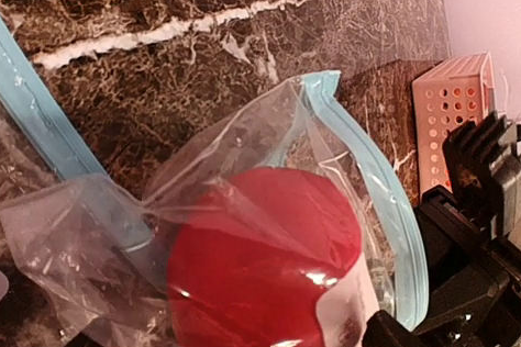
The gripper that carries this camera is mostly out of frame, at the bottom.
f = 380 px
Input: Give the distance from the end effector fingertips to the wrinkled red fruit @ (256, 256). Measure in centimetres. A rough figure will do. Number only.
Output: 3
